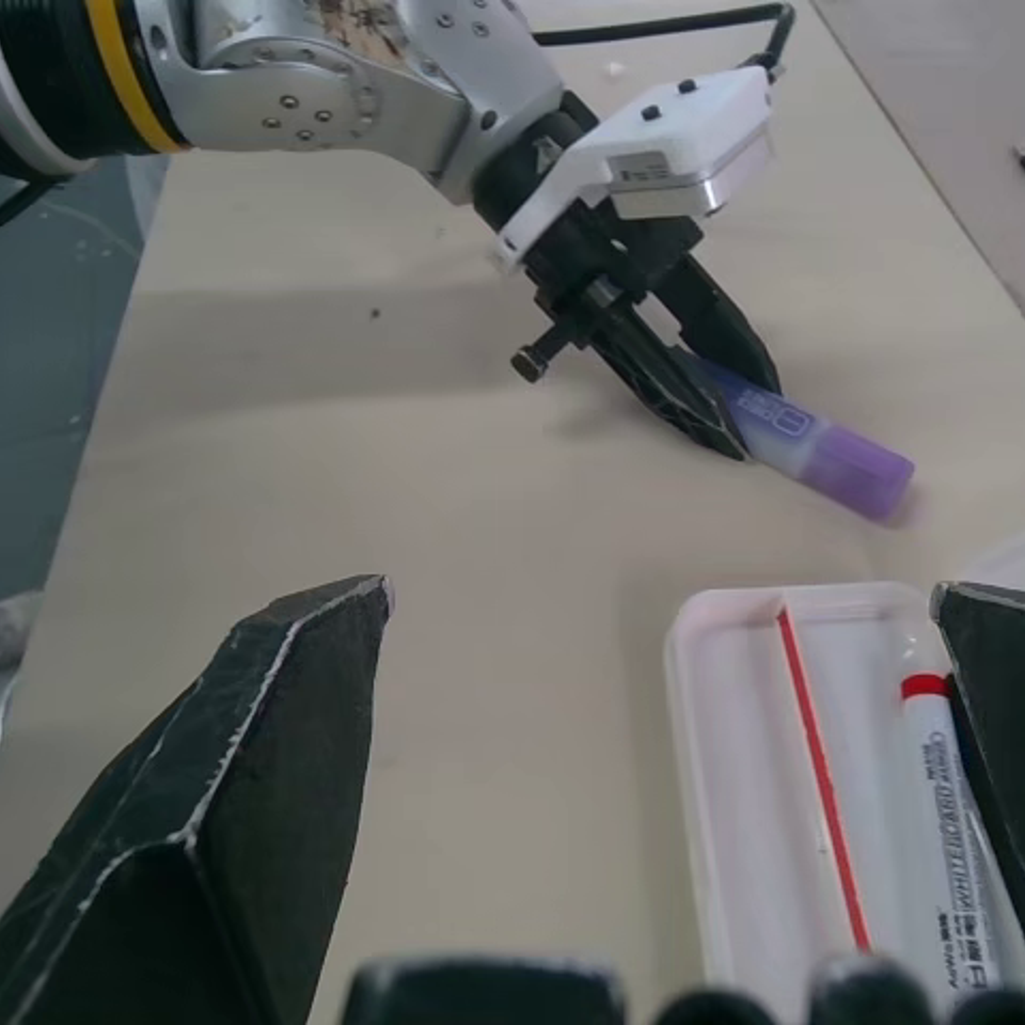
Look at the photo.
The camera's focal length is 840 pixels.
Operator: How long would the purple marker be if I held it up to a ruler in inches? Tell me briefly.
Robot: close to 2.7 inches
